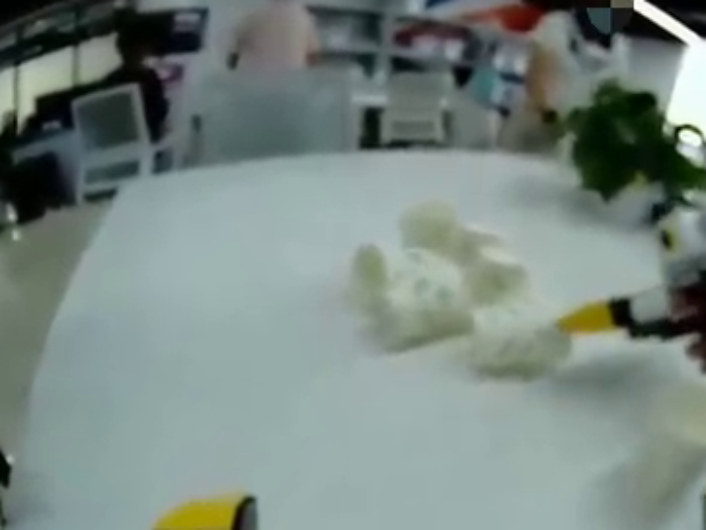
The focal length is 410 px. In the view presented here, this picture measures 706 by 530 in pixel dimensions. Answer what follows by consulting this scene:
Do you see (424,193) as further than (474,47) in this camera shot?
No

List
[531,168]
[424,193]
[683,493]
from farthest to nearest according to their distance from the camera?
[531,168] → [424,193] → [683,493]

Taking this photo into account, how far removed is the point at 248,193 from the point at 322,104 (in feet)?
1.484

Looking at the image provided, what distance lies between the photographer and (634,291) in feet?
1.676

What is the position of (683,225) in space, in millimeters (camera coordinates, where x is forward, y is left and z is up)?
(284, -288, 47)

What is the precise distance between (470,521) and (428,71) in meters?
5.304

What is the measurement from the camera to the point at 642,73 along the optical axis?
4.288 metres

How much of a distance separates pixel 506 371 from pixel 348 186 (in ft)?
2.054

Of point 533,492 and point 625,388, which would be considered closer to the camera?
point 533,492

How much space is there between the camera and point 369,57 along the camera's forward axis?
15.204 ft

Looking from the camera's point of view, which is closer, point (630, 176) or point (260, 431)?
point (260, 431)

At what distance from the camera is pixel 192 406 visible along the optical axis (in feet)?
1.089

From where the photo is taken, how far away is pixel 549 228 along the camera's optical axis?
0.714m

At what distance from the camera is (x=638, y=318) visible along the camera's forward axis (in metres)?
0.275

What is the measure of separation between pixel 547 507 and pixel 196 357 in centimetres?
34.2

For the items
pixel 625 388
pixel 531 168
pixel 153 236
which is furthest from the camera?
pixel 531 168

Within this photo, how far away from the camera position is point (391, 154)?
3.982ft

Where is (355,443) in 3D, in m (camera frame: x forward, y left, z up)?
(0.298, 0.002, -0.134)

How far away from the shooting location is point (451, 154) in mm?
1283

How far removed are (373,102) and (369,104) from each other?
7.2 centimetres

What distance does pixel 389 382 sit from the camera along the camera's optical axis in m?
0.357

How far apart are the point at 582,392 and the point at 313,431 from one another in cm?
24.9

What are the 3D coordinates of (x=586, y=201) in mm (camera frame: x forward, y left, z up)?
(918, -572, 176)
